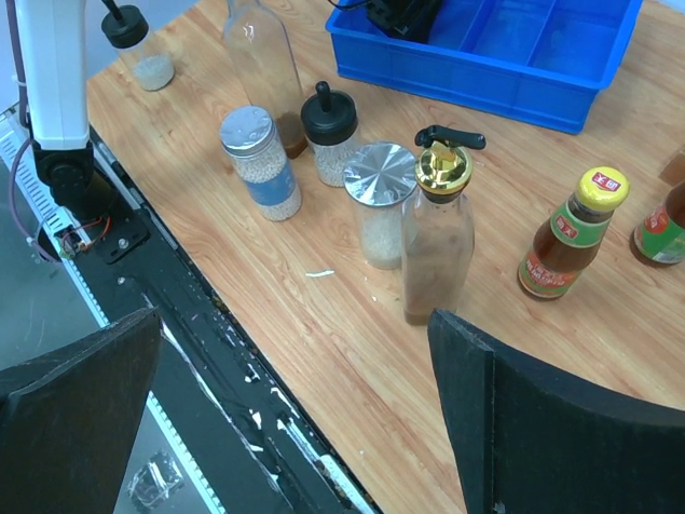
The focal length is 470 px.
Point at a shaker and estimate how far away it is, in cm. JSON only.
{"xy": [327, 112], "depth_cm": 51.0}
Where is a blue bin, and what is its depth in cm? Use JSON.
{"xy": [546, 45], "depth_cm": 61.3}
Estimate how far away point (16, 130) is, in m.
0.76
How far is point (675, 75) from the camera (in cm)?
57.3
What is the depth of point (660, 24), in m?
0.61
